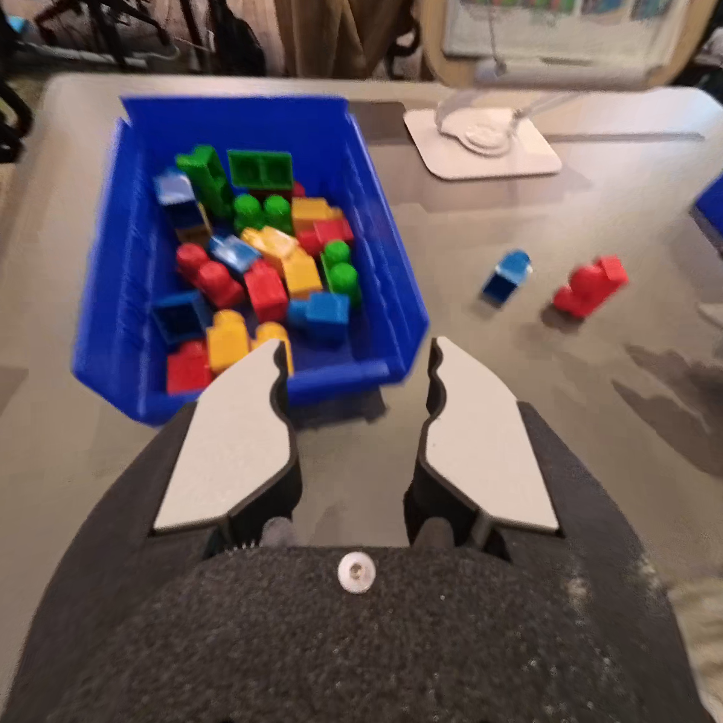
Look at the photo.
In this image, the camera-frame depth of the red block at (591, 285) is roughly 12 in.
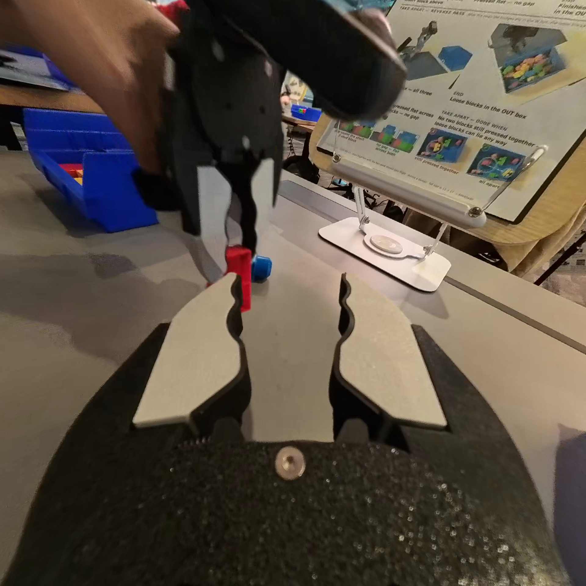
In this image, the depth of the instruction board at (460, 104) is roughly 12 in.
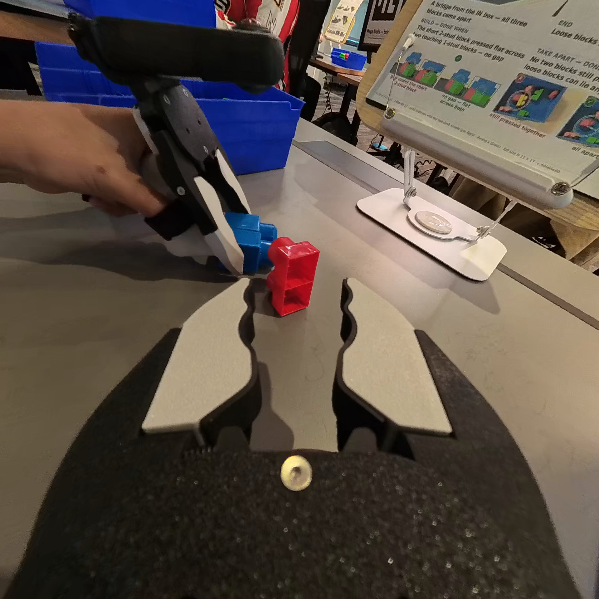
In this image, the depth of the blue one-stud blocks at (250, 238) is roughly 10 in.
